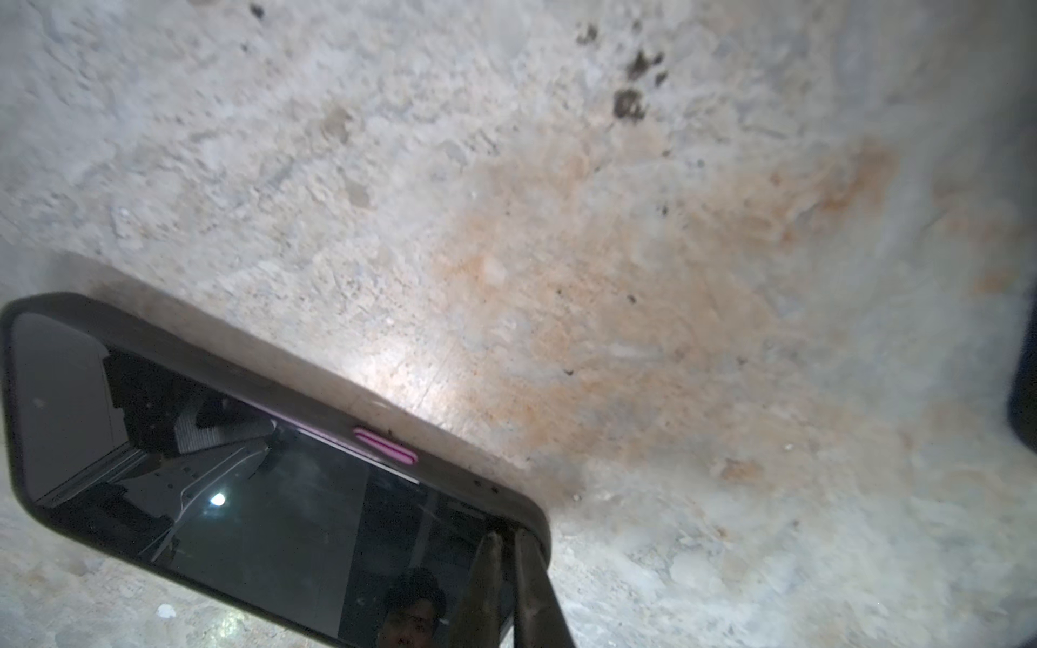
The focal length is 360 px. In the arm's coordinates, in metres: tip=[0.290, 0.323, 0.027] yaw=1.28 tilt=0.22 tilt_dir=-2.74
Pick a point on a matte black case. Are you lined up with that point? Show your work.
Matte black case: at (120, 329)
Going straight down, the gripper lands at: (501, 522)
Offset right in the image: about -0.095 m
Offset up in the image: about 0.054 m
Image right, in the arm's axes = (cos(yaw), sin(yaw)) = (cos(1.28), sin(1.28)) = (0.287, 0.958)
Image up, in the arm's axes = (-sin(yaw), cos(yaw)) = (-0.958, 0.287)
Move = offset right * image right + offset up * image up = -0.095 * (0.287, 0.958) + 0.054 * (-0.958, 0.287) = (-0.079, -0.076) m
New position = tip + move = (0.290, 0.323) + (-0.079, -0.076) = (0.211, 0.247) m
Length of the move = sqrt((-0.079)^2 + (-0.076)^2) = 0.110 m
Lined up (within 0.02 m)? 0.110 >= 0.02, so no
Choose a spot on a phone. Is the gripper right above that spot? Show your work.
Phone: at (174, 460)
Going straight down, the gripper lands at: (501, 522)
Offset right in the image: about -0.089 m
Offset up in the image: about 0.020 m
Image right, in the arm's axes = (cos(yaw), sin(yaw)) = (cos(1.28), sin(1.28)) = (0.287, 0.958)
Image up, in the arm's axes = (-sin(yaw), cos(yaw)) = (-0.958, 0.287)
Move = offset right * image right + offset up * image up = -0.089 * (0.287, 0.958) + 0.020 * (-0.958, 0.287) = (-0.045, -0.080) m
New position = tip + move = (0.290, 0.323) + (-0.045, -0.080) = (0.245, 0.243) m
Length of the move = sqrt((-0.045)^2 + (-0.080)^2) = 0.092 m
Lined up (within 0.02 m)? 0.092 >= 0.02, so no
